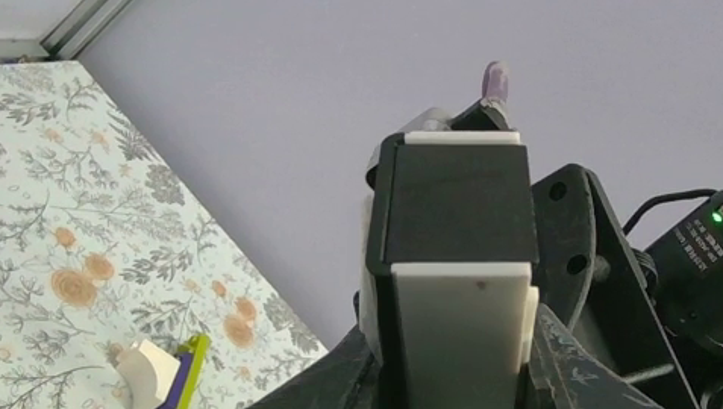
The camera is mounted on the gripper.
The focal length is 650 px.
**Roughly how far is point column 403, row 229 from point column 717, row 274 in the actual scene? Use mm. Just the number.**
224

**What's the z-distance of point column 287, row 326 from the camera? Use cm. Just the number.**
81.3

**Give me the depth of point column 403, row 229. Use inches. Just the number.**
3.5

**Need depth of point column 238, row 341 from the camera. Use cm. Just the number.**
72.8

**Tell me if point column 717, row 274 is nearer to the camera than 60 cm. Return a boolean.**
True

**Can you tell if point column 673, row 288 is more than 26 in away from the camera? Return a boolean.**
False

